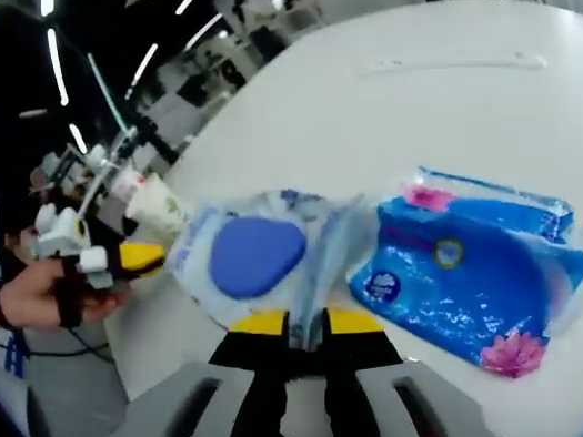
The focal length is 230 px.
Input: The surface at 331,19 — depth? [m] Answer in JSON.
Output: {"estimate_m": 0.735}
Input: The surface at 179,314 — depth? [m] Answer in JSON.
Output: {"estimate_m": 0.217}
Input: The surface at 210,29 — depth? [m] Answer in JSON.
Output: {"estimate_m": 2.784}
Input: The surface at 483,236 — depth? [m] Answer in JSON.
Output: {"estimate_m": 0.092}
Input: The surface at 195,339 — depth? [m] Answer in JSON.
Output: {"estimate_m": 0.187}
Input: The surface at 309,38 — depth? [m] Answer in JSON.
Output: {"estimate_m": 0.705}
